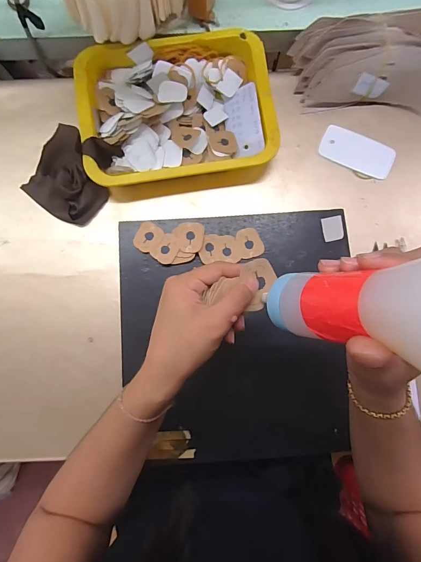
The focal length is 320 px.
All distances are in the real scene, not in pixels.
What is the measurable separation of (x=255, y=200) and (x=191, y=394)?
274 mm

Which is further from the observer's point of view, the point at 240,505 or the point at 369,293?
the point at 240,505

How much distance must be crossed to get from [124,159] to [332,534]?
1.480ft

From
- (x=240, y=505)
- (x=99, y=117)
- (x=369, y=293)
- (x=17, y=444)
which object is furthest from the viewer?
(x=99, y=117)

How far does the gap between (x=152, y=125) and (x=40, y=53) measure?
0.21m

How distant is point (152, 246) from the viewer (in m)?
0.41

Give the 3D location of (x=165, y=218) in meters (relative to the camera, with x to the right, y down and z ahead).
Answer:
(-0.061, -0.086, 0.440)

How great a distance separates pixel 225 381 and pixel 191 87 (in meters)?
0.40

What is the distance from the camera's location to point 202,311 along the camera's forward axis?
9.93 inches

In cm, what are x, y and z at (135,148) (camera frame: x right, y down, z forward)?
(-9.9, -17.6, 42.7)

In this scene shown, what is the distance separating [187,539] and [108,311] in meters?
0.27

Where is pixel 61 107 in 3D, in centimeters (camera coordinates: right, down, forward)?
(-21.0, -24.5, 45.2)

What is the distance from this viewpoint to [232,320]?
0.830ft

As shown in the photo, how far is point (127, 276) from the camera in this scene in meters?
0.42

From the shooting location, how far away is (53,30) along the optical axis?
438 mm

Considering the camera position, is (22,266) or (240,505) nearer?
(240,505)

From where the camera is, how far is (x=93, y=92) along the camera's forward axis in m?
0.43

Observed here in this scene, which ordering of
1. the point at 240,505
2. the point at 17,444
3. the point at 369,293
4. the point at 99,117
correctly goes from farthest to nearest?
1. the point at 99,117
2. the point at 17,444
3. the point at 240,505
4. the point at 369,293

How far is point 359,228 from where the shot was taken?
1.464 feet

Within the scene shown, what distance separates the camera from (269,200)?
451 mm

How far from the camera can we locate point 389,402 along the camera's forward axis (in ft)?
0.83

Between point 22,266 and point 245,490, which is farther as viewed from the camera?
point 22,266

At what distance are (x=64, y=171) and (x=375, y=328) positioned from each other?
0.43 m
